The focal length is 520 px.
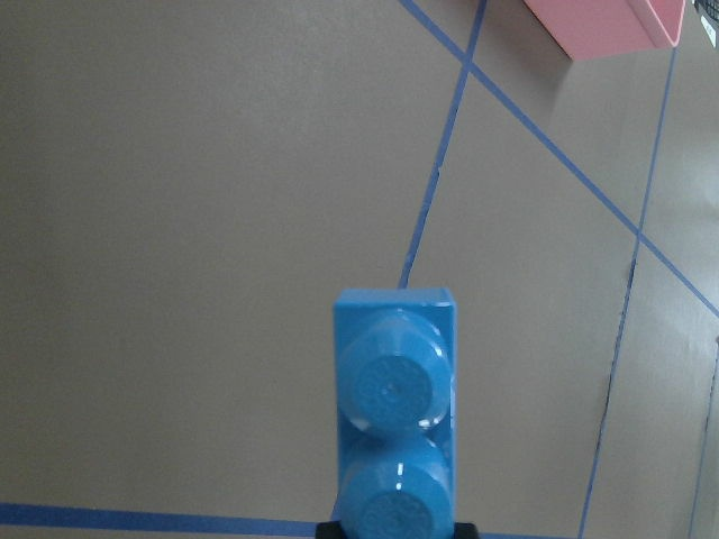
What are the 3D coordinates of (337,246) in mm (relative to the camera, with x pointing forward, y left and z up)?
(372, 16, 19)

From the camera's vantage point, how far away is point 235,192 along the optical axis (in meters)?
0.320

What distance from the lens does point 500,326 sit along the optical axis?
0.503 metres

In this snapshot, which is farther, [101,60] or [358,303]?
[101,60]

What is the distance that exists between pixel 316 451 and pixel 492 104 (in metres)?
0.340

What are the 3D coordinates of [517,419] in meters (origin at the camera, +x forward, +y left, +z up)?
(0.528, -0.159, -0.148)

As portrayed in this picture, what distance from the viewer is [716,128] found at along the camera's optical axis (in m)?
0.888

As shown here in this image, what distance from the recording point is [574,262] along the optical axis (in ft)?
1.943

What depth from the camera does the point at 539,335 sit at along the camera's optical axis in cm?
55.0

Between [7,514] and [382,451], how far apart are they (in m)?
0.222

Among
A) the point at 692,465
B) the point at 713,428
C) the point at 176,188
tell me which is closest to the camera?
the point at 176,188

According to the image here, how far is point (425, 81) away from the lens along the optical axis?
0.424m

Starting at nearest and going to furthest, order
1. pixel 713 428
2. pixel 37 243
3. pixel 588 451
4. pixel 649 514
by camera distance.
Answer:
pixel 37 243
pixel 588 451
pixel 649 514
pixel 713 428

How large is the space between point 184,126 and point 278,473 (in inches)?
8.94

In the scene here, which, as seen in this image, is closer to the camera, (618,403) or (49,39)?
(49,39)

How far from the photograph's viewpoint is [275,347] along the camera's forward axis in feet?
1.124

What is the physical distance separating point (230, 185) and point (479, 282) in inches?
10.07

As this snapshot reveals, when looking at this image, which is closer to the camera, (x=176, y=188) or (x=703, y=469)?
(x=176, y=188)

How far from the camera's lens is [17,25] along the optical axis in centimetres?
24.5

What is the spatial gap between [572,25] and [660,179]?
1.088 ft

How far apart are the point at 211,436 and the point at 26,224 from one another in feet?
0.512

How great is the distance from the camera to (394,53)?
402mm

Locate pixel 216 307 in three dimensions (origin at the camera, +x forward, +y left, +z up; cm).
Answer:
(31.5, 8.7, -2.1)
